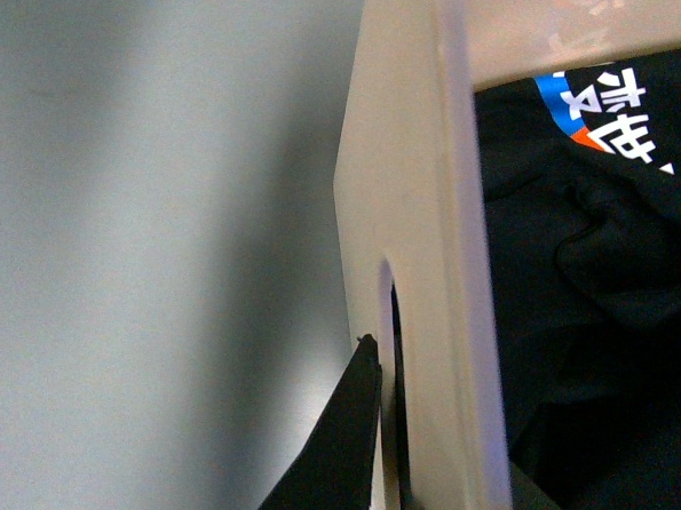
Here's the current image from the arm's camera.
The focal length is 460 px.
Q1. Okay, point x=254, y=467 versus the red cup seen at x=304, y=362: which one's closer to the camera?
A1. I don't see any red cup in this image.

Q2. Between point x=393, y=247 and point x=62, y=136, what's closest to the camera?
A2. point x=393, y=247

